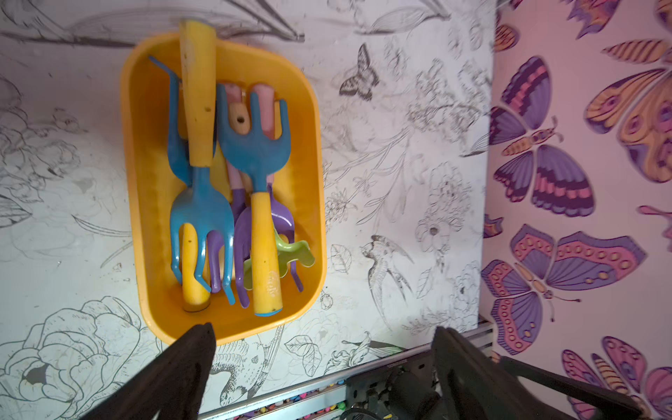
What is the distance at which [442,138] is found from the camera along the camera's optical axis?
17.50 inches

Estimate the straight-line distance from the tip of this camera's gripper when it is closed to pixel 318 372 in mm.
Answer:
286

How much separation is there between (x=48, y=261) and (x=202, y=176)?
0.15 m

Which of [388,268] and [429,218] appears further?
[429,218]

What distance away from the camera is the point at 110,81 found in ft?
0.70

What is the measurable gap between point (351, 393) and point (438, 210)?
322mm

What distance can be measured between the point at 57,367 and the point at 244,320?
158 millimetres

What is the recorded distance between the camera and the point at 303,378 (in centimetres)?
31.8

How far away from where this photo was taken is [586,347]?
0.40m

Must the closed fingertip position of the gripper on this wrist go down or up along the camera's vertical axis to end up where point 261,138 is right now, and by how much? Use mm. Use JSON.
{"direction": "up", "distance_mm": 112}

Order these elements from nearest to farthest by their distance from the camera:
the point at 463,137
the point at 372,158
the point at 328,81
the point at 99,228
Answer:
the point at 99,228
the point at 328,81
the point at 372,158
the point at 463,137

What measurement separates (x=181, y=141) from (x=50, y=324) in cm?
18.5

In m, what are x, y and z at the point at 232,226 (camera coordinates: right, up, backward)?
(-0.085, -0.017, -0.215)

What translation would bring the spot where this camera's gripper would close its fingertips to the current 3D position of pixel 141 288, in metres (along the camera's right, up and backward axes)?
(-0.138, -0.008, -0.082)

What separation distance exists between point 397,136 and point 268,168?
0.809 ft

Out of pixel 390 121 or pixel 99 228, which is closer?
pixel 99 228

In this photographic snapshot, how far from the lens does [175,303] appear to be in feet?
0.74

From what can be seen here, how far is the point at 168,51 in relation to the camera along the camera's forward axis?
7.36 inches

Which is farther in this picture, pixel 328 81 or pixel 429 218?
pixel 429 218

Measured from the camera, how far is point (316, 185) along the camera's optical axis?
25.1 cm

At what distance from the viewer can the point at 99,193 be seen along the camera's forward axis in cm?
21.3

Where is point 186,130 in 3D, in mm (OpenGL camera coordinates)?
(-119, 61, -202)

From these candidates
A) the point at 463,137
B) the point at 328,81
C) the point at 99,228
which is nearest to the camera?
the point at 99,228

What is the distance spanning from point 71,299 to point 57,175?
10.1 centimetres

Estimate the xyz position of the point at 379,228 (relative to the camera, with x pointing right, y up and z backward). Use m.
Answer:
(0.086, -0.033, -0.374)

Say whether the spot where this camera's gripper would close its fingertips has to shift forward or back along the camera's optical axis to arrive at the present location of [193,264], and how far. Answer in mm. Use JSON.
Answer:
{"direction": "forward", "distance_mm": 125}

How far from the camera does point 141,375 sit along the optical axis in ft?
0.23
